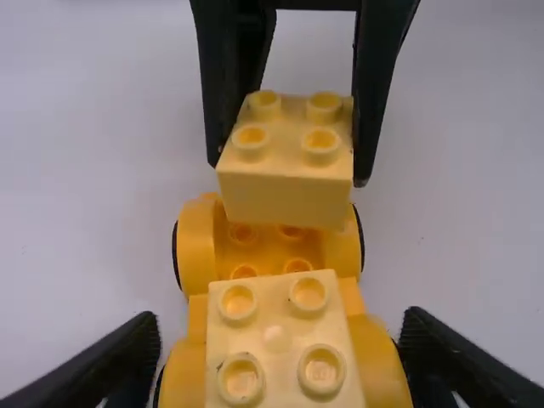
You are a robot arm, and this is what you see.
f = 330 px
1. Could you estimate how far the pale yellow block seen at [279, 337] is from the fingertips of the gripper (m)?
0.02
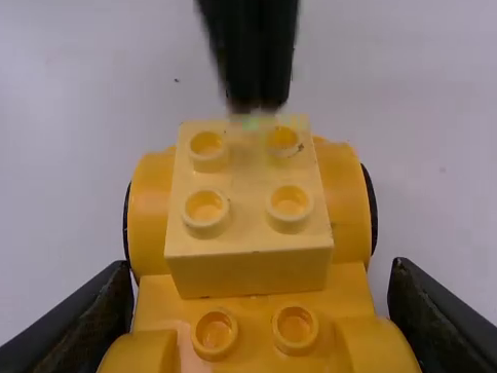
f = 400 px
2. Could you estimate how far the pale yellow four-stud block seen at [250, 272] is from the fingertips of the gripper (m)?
0.02
